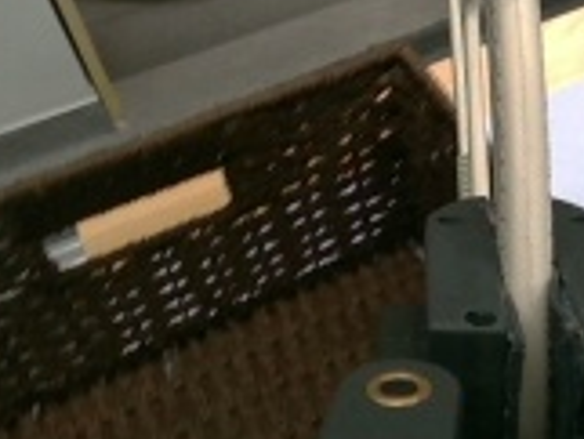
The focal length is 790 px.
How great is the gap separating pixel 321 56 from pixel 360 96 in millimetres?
1317

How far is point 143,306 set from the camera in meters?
0.38

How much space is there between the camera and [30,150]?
153.2cm

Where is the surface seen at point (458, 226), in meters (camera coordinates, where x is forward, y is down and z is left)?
(0.101, 0.001, -0.022)

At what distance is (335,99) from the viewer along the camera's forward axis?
35.2 centimetres

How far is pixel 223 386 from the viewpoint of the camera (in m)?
0.38

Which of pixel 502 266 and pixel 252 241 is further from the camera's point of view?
pixel 252 241

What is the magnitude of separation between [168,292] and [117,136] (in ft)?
4.05

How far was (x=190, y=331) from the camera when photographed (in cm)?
40.2

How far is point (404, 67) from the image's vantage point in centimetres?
34.5

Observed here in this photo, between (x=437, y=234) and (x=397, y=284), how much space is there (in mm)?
306

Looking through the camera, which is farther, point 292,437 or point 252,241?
point 252,241

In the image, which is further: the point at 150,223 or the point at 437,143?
the point at 150,223

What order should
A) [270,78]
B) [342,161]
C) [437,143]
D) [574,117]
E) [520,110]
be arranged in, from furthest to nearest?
[270,78]
[574,117]
[342,161]
[437,143]
[520,110]

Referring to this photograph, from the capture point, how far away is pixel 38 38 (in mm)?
1423

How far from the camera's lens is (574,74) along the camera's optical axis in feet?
1.75

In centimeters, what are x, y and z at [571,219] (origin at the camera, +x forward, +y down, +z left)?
(10.0, 0.0, -3.7)

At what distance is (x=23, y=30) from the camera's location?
1.41 m

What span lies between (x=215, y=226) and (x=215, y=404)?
0.268ft

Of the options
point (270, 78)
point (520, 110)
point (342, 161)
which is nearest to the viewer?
point (520, 110)

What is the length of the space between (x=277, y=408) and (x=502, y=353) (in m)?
0.30

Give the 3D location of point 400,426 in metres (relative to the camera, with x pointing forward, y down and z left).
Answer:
(0.066, 0.017, -0.009)
